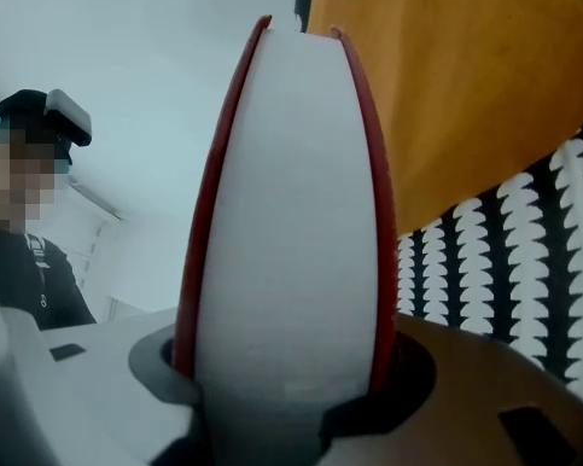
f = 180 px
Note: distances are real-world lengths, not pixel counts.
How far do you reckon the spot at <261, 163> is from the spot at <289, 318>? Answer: Looks like 59 mm.
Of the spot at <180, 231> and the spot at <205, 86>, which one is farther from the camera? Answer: The spot at <180, 231> is the farther one.
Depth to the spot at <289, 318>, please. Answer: The camera is 63 mm from the spot at <289, 318>.
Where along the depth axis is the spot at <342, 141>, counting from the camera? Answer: 73 mm.
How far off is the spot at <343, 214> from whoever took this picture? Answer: It's 68 mm away.
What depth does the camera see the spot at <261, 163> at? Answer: I'd say 68 mm.
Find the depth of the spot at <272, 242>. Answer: Depth: 65 mm.
